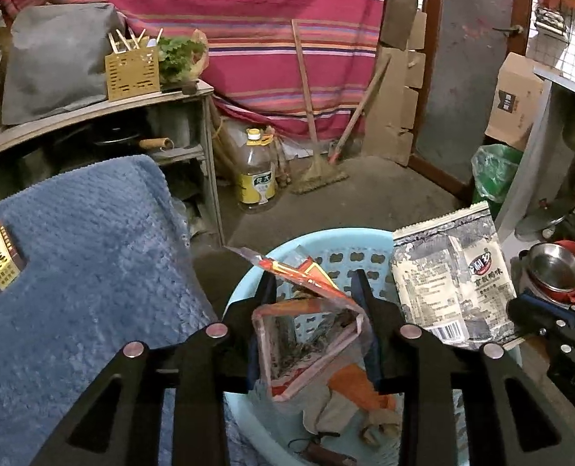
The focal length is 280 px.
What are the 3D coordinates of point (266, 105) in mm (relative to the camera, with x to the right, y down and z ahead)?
(-106, -576, 1188)

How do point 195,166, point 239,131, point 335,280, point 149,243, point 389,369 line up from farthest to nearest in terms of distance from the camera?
point 239,131 → point 195,166 → point 335,280 → point 149,243 → point 389,369

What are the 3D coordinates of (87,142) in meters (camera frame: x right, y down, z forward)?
(-0.611, -0.253, 0.655)

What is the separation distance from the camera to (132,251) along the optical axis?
0.24 m

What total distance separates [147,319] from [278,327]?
14.4 centimetres

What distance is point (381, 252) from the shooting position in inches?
11.25

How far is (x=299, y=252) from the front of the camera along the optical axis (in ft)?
0.87

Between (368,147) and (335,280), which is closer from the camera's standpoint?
(335,280)

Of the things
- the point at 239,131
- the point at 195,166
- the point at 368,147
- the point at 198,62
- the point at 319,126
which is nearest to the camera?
the point at 198,62

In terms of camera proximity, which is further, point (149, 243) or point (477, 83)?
point (477, 83)

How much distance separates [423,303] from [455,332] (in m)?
0.03

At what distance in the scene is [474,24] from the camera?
832mm

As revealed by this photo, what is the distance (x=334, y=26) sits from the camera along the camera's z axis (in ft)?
3.53

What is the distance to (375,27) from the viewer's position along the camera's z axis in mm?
1131

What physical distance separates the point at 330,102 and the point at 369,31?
461mm

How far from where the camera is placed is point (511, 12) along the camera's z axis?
62.8cm

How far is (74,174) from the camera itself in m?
0.35

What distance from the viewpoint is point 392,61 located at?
129.2 cm

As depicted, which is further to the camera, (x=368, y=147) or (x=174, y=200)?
(x=368, y=147)

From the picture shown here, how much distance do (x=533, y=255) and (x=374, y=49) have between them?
4.155ft

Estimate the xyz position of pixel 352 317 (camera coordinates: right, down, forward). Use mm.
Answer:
(23, 31, 96)

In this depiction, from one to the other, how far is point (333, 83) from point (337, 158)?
407 mm

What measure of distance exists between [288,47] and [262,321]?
131.1 centimetres
